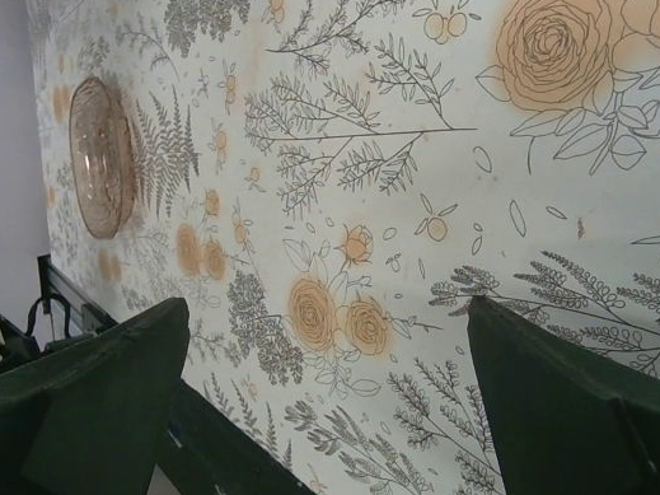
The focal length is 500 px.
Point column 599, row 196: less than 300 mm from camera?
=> yes
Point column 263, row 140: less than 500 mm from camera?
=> yes
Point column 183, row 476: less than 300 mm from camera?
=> no
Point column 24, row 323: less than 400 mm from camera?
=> no
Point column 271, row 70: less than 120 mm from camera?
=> no
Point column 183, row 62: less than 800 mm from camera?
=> yes
